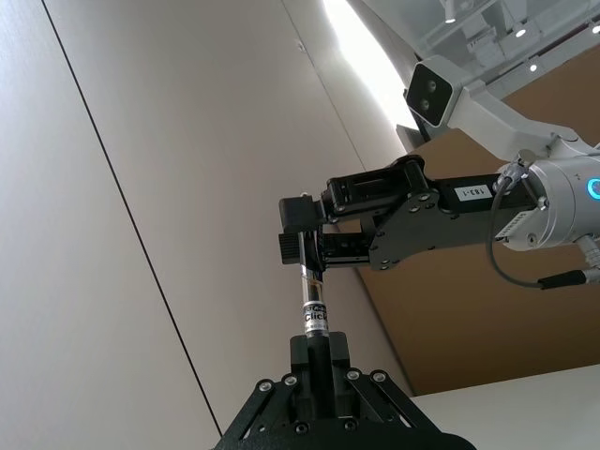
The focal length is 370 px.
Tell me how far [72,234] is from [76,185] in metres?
0.078

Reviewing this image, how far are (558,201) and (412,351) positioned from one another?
2.961ft

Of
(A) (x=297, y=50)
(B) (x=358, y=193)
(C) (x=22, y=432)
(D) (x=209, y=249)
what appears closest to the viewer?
(B) (x=358, y=193)

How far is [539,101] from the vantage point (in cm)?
76.6

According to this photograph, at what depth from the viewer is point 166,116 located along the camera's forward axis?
713mm

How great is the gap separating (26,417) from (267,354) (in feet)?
1.241

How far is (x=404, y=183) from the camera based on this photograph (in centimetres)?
21.1

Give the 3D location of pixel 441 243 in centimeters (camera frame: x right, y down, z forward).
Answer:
(9.5, 1.6, 25.1)

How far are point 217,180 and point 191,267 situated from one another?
208mm

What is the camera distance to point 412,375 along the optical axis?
1038mm

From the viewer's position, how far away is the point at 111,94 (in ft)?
2.070

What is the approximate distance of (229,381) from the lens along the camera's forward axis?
1.964ft

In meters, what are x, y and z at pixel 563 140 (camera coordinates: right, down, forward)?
(0.191, -0.058, 0.266)

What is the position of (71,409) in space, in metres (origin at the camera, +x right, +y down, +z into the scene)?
(-0.261, 0.215, 0.415)

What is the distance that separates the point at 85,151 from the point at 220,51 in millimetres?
533

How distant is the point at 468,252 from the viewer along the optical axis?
0.910 metres

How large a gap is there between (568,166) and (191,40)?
86.5cm

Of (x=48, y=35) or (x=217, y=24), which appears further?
(x=217, y=24)

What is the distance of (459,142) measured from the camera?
2.821ft

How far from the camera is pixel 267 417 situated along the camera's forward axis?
0.465 ft

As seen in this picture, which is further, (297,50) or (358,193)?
(297,50)

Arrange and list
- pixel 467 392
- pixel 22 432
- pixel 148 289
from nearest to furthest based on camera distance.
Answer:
1. pixel 22 432
2. pixel 148 289
3. pixel 467 392

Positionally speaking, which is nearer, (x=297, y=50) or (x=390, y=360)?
(x=390, y=360)
